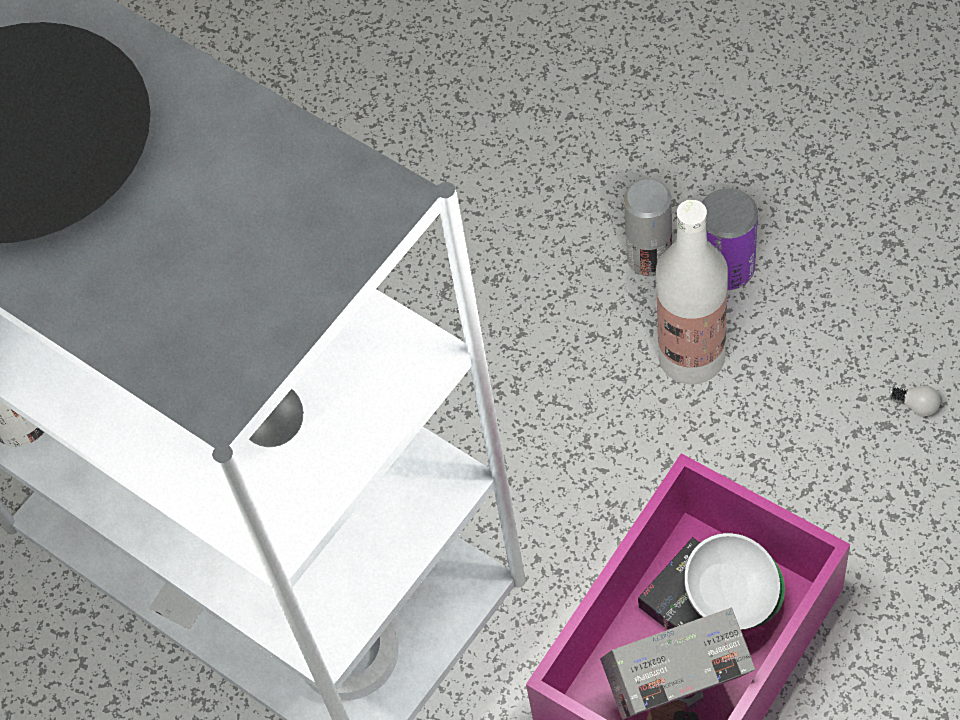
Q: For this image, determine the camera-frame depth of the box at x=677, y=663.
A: 2.0 m
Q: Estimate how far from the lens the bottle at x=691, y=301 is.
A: 2.2 m
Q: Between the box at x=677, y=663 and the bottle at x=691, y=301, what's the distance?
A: 0.4 m
